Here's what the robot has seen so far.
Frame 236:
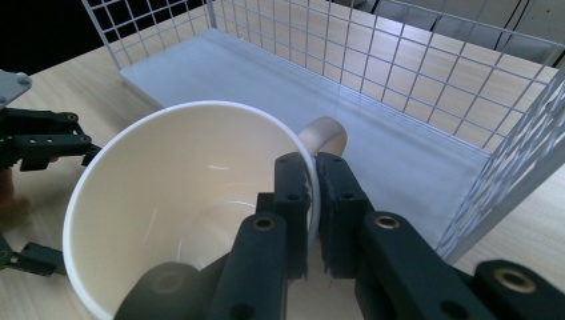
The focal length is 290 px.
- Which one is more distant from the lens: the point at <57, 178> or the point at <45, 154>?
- It would be the point at <57, 178>.
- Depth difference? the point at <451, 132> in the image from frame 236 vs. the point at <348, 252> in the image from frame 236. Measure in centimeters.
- Estimated 20.7 centimeters.
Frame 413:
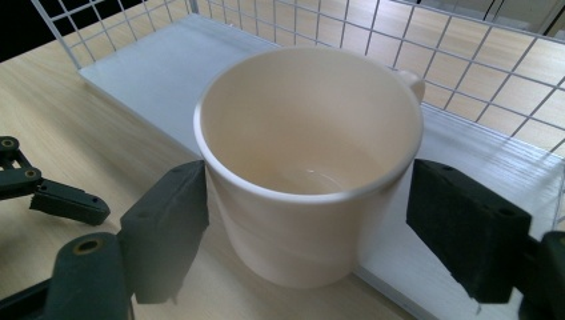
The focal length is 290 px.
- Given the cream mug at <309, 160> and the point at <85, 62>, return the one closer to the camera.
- The cream mug at <309, 160> is closest.
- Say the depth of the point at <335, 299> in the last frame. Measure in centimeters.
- The camera is 16.3 centimeters from the point at <335, 299> in the last frame.
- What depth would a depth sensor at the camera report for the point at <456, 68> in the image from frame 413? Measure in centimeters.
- I'd say 29.8 centimeters.
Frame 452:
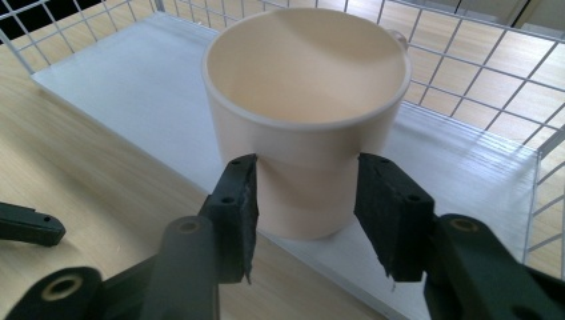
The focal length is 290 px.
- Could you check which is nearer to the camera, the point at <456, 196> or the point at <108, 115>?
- The point at <456, 196>, I think.
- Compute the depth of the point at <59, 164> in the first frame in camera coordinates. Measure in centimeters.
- Estimated at 28.2 centimeters.
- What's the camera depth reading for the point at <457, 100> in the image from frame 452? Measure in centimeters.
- The camera is 25.6 centimeters from the point at <457, 100> in the image from frame 452.
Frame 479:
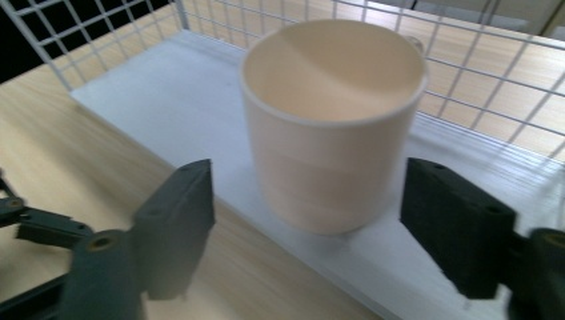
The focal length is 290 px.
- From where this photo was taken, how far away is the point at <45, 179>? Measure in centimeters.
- About 23.5 centimeters from the camera.
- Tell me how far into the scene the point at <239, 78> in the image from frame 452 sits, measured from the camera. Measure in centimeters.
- The depth is 16.6 centimeters.
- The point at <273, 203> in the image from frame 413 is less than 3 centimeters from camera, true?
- No.
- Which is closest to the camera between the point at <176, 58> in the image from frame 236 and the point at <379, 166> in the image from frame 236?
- the point at <379, 166> in the image from frame 236
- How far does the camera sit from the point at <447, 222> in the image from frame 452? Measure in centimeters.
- 6.9 centimeters, roughly.
